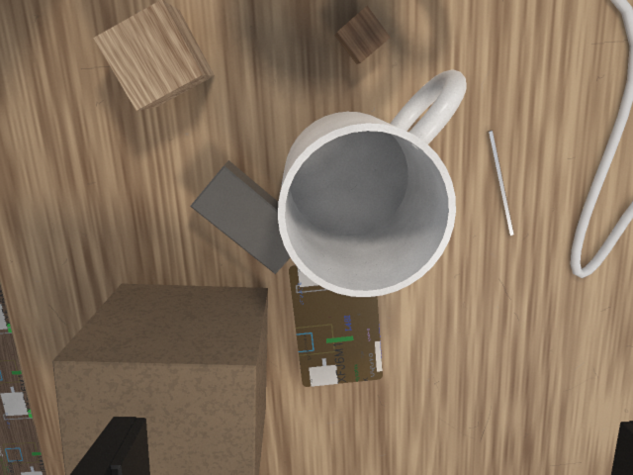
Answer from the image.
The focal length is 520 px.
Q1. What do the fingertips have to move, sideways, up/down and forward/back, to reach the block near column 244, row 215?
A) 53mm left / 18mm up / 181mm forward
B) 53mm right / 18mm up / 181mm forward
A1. A

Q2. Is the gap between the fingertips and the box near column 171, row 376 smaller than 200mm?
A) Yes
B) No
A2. A

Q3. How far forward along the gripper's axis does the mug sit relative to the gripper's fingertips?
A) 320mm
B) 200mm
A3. B

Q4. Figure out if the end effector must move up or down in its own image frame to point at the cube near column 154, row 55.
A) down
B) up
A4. B

